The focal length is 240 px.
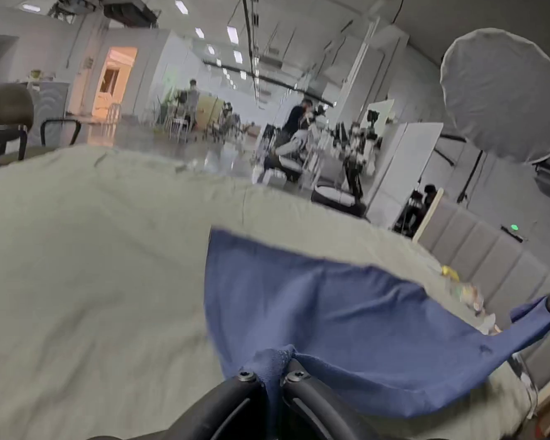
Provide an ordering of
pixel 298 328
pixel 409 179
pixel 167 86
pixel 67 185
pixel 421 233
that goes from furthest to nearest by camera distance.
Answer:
pixel 167 86
pixel 409 179
pixel 421 233
pixel 67 185
pixel 298 328

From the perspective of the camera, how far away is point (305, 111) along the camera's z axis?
409.8 cm

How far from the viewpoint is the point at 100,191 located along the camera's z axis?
0.496 meters

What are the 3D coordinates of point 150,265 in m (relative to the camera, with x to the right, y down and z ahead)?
(-0.196, 0.066, 0.334)

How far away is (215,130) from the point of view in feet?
21.474

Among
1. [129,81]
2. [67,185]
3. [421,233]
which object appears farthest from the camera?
[129,81]

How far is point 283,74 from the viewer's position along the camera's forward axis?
6861mm

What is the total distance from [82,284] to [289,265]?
364 millimetres

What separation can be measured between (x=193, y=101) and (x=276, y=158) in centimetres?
339.6

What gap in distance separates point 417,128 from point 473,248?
276.8cm

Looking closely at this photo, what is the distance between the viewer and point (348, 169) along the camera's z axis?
2.942 m

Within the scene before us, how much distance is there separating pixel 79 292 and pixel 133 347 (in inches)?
4.52

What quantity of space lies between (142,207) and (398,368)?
59.4 cm

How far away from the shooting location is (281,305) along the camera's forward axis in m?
0.339

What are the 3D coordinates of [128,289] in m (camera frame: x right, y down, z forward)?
(-0.200, 0.088, 0.271)

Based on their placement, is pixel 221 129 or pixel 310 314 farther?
pixel 221 129

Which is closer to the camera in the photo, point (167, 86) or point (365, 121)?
point (365, 121)

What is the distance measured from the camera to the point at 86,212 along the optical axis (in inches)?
15.53

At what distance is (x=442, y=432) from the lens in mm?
188

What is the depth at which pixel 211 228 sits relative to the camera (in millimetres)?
507

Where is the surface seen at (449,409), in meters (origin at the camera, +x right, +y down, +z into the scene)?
(0.298, 0.298, 0.229)

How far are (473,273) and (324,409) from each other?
124.9cm
